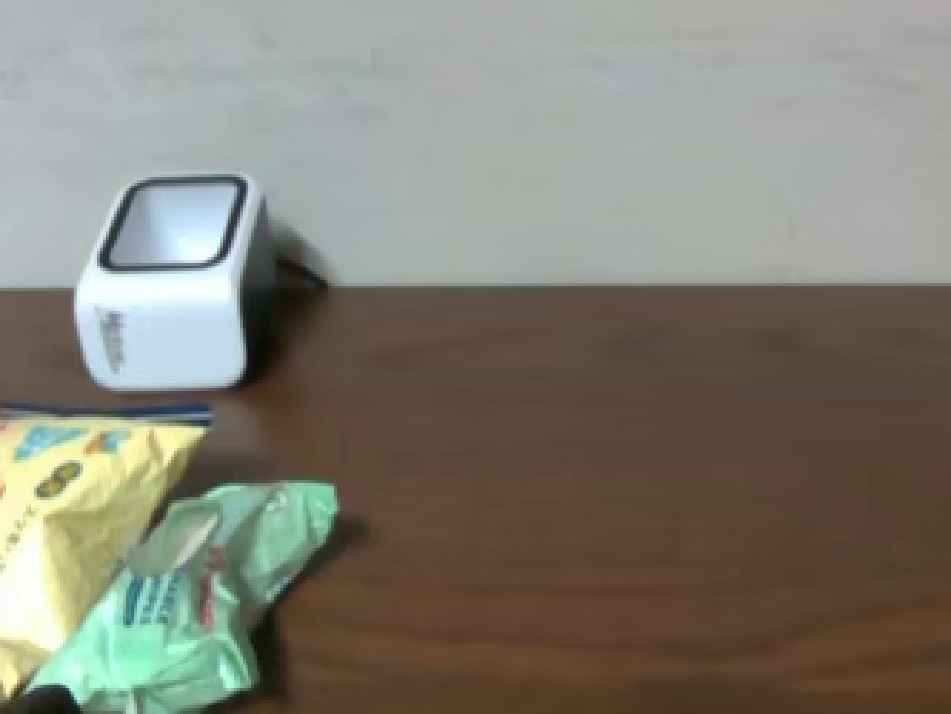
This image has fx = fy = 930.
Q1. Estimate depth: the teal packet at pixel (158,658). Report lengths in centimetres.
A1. 29.1 centimetres.

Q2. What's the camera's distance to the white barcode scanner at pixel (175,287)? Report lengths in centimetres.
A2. 48.0 centimetres.

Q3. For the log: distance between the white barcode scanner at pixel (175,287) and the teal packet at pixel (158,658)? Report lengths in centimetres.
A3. 24.8 centimetres.

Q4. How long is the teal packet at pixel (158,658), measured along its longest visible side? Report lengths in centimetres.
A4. 10.3 centimetres.

